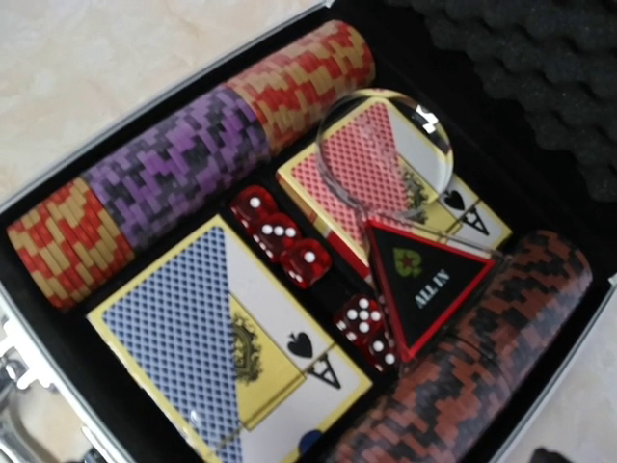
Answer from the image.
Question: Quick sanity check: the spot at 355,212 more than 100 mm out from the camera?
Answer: Yes

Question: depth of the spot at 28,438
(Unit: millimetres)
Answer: Approximately 173 mm

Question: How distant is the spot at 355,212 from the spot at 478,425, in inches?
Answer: Approximately 3.8 in

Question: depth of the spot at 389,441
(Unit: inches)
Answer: Approximately 6.3 in

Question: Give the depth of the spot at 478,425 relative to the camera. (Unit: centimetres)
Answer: Approximately 16.6 cm

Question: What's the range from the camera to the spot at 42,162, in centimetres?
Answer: Approximately 21.6 cm

